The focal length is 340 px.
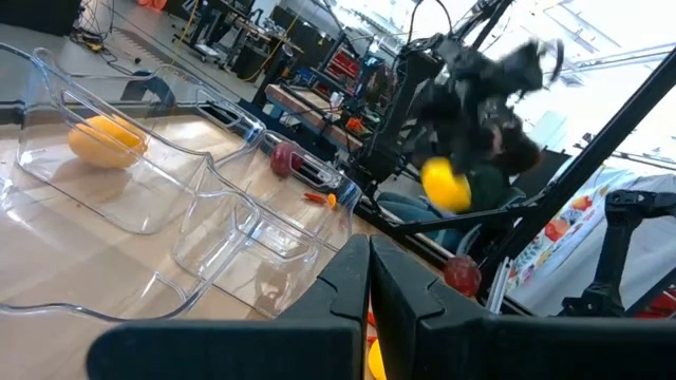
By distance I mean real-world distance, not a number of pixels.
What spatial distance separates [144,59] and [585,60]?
5018 mm

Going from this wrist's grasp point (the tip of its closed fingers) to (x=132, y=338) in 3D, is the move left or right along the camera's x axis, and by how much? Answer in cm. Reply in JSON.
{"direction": "left", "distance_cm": 3.2}

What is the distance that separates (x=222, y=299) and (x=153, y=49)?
480.2 cm

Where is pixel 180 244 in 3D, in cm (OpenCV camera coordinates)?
(-16.6, 5.4, 35.2)

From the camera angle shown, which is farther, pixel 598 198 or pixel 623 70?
pixel 623 70

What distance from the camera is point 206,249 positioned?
370mm

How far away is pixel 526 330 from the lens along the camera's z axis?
0.035m

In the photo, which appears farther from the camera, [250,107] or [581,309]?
[250,107]

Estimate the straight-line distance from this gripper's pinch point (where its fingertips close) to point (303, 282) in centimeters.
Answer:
33.1

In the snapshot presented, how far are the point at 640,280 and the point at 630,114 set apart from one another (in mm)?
2296

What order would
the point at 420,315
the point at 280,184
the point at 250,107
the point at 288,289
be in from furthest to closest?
1. the point at 250,107
2. the point at 280,184
3. the point at 288,289
4. the point at 420,315

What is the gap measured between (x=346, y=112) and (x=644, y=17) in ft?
10.706

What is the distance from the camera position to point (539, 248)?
3390mm

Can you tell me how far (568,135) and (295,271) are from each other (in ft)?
15.688

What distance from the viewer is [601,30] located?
145.72 inches

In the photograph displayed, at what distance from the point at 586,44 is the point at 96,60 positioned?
5102 mm

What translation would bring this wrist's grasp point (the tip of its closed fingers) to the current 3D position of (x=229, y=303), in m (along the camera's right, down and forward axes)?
(-0.115, 0.086, 0.214)

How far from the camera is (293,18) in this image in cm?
468.6

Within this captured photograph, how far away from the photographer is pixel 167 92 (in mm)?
612

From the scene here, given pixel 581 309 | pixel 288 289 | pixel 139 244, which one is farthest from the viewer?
pixel 581 309

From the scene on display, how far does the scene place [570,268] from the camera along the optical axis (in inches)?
107.40

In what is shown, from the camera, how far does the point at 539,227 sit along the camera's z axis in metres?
0.728

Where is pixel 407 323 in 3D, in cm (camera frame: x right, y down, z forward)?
(1.3, 2.5, 6.5)

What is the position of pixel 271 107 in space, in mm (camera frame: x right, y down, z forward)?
(-355, -444, 1774)

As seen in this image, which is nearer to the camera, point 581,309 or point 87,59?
point 581,309

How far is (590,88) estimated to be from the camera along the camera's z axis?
4046 mm

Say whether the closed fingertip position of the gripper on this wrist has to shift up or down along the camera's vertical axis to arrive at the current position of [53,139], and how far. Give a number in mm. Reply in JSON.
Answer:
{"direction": "up", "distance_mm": 76}
